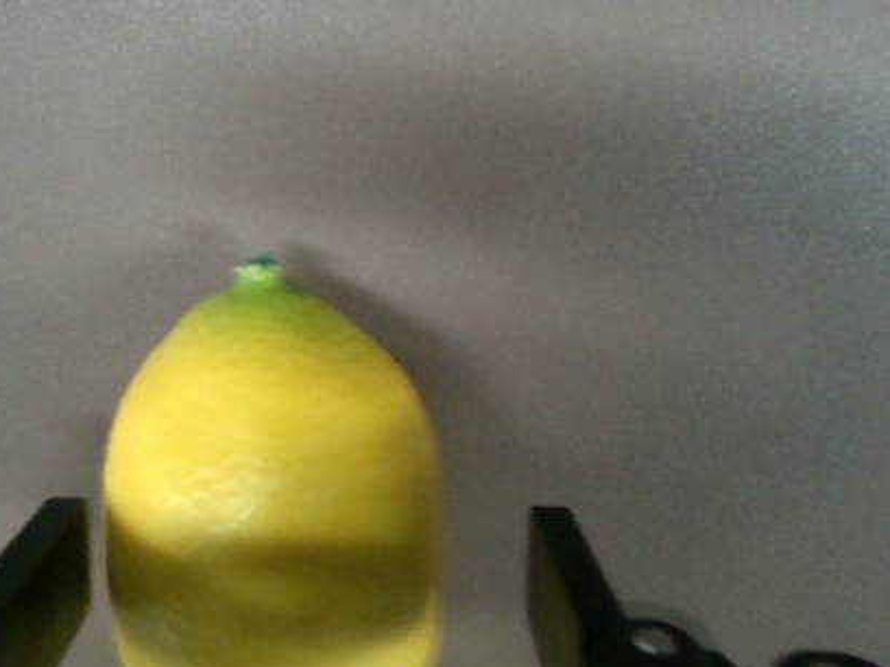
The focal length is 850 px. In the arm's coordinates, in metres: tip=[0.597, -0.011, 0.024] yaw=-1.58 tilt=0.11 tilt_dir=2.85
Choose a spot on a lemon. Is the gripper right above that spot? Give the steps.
Lemon: at (271, 524)
Where the gripper would land: (309, 555)
Error right in the image ≈ -0.002 m
Error up in the image ≈ 0.024 m
Image right, in the arm's axes = (cos(yaw), sin(yaw)) = (cos(-1.58), sin(-1.58)) = (-0.009, -1.000)
Image up, in the arm's axes = (-sin(yaw), cos(yaw)) = (1.000, -0.009)
Move = error right · image right + error up · image up = -0.002 · (-0.009, -1.000) + 0.024 · (1.000, -0.009) = (0.024, 0.002) m
New position = tip + move = (0.597, -0.011) + (0.024, 0.002) = (0.621, -0.009) m
Distance to move = √(0.024² + 0.002²) = 0.024 m
Lined up (within 0.02 m)? 0.024 ≥ 0.02, so no
